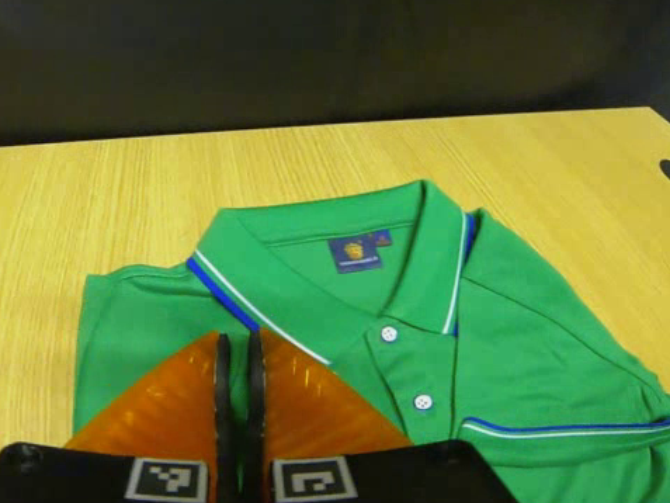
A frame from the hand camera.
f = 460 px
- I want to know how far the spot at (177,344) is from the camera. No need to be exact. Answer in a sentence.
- I'd estimate 21 cm.
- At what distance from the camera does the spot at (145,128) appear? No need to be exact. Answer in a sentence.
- The camera is 31 cm from the spot at (145,128).
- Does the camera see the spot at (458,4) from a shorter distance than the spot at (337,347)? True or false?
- false
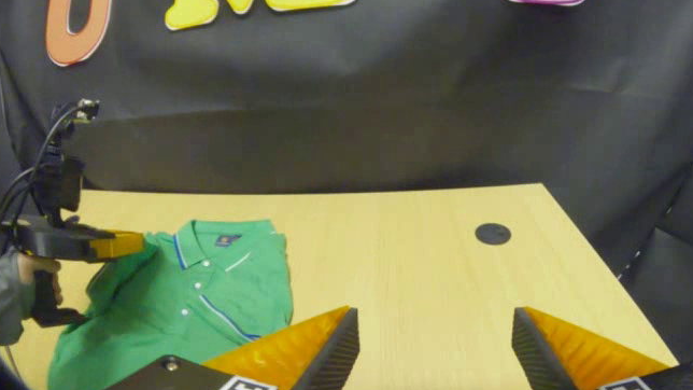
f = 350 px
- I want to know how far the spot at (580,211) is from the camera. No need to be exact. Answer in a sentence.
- I'd estimate 58 cm.
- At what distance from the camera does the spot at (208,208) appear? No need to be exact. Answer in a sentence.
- The camera is 62 cm from the spot at (208,208).
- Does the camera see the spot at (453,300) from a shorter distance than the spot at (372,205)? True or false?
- true
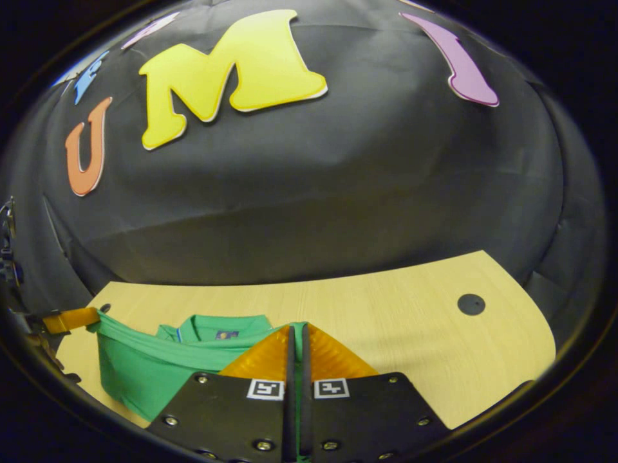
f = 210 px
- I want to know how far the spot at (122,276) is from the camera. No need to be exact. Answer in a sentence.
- I'd estimate 42 cm.
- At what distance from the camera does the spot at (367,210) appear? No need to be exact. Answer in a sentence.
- The camera is 32 cm from the spot at (367,210).
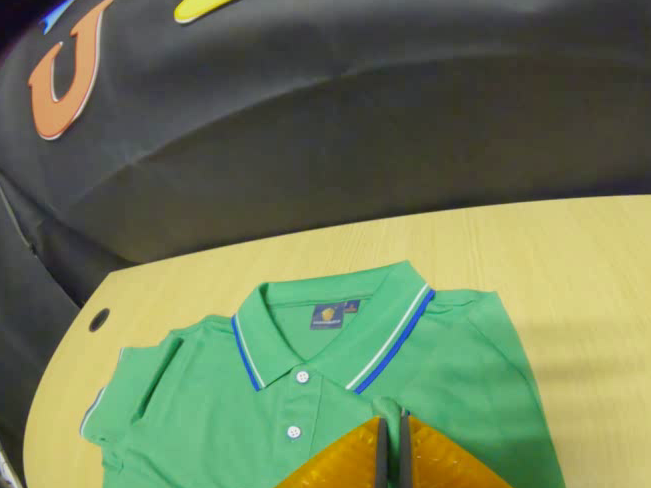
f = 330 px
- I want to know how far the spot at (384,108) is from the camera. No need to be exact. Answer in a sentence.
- I'd estimate 28 cm.
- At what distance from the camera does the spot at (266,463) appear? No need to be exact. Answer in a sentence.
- The camera is 16 cm from the spot at (266,463).
